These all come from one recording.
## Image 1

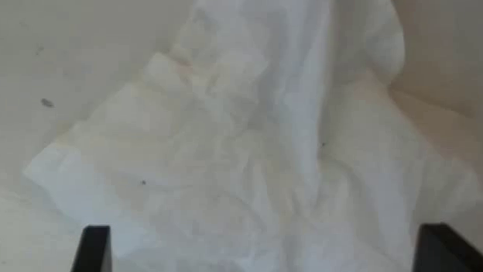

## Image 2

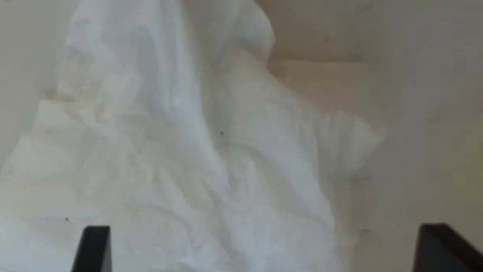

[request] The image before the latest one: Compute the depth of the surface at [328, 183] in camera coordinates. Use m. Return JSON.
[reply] {"estimate_m": 0.271}
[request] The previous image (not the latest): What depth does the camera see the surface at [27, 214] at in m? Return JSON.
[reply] {"estimate_m": 0.255}
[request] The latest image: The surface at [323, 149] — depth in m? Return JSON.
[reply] {"estimate_m": 0.276}
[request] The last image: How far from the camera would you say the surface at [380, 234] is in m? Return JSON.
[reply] {"estimate_m": 0.343}
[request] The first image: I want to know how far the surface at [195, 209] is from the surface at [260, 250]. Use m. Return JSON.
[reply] {"estimate_m": 0.039}
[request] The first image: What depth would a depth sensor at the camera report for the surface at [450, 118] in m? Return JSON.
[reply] {"estimate_m": 0.315}
